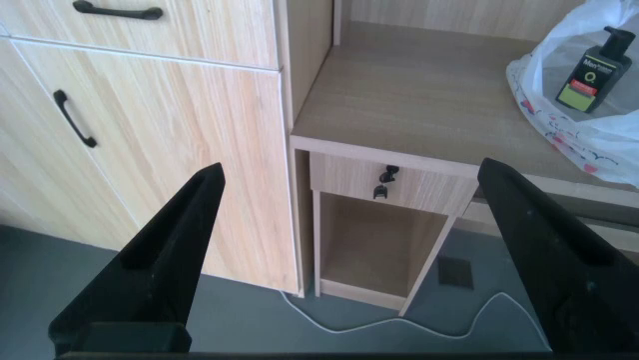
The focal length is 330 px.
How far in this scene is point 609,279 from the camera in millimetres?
75

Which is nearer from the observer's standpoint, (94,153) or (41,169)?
(94,153)

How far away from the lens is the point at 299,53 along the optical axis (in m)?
0.493

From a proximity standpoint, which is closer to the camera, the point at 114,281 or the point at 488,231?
the point at 114,281

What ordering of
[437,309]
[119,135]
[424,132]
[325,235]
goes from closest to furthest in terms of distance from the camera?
1. [424,132]
2. [119,135]
3. [325,235]
4. [437,309]

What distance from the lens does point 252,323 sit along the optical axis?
101.5cm

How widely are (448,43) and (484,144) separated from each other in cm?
32.8

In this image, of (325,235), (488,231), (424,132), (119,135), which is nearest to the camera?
(424,132)

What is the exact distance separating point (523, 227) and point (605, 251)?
21mm

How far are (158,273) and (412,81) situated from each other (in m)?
0.641

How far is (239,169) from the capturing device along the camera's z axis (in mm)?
623

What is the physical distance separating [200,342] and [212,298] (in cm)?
13.2

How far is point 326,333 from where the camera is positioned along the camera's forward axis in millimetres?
1000

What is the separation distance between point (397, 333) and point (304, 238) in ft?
1.520

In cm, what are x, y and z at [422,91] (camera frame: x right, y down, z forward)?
(19.7, -19.0, 61.5)

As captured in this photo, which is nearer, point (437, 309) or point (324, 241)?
point (324, 241)

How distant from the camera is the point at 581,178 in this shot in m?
0.481

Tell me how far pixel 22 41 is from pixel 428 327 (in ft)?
3.782

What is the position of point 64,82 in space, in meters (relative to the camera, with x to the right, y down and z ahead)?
(-0.433, -0.187, 0.550)

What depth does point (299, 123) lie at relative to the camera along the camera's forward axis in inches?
21.72

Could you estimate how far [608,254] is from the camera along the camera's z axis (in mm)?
81

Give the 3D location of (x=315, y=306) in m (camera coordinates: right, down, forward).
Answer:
(-0.012, 0.367, 1.049)

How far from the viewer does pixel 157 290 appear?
0.259 ft
